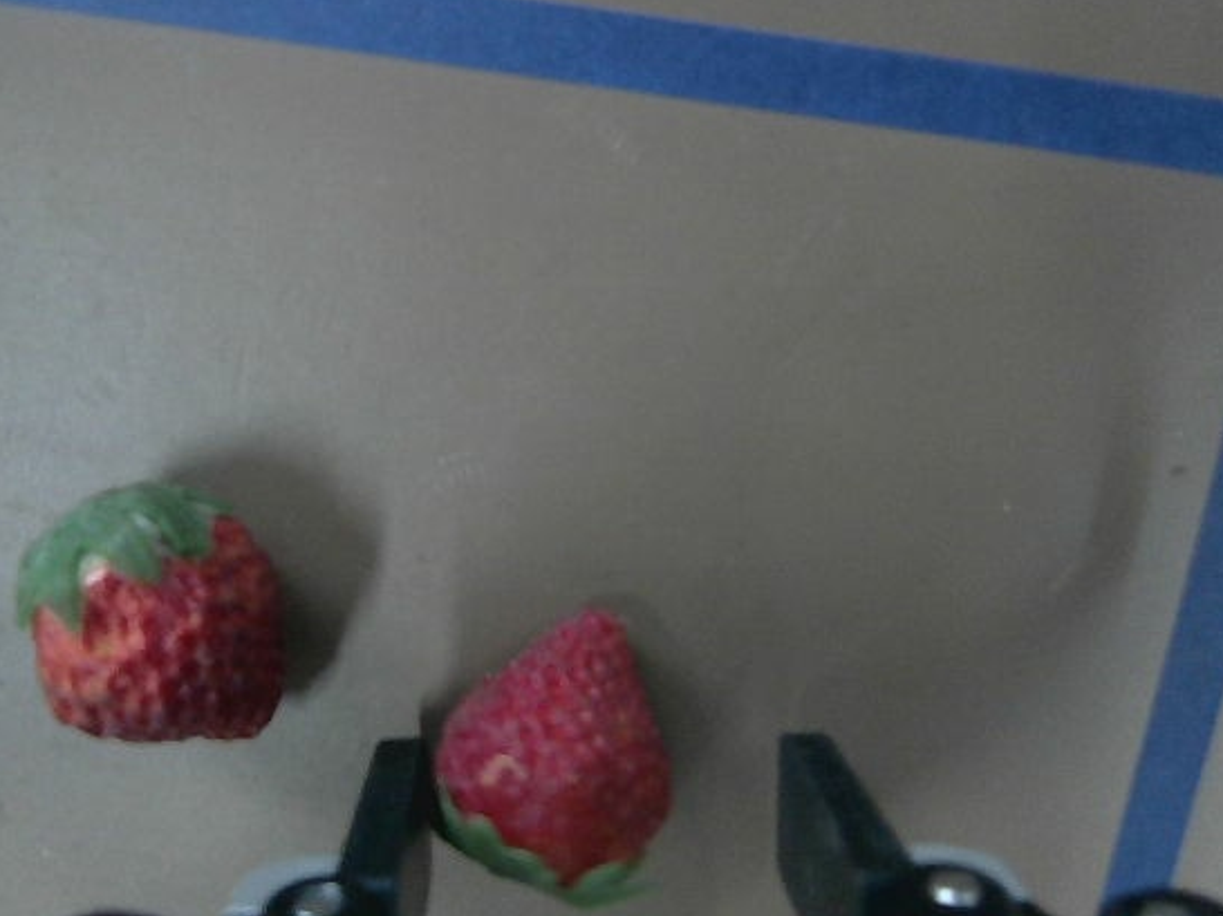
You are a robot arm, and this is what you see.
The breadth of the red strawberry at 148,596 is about 3 cm.
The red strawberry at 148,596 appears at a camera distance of 12 cm.
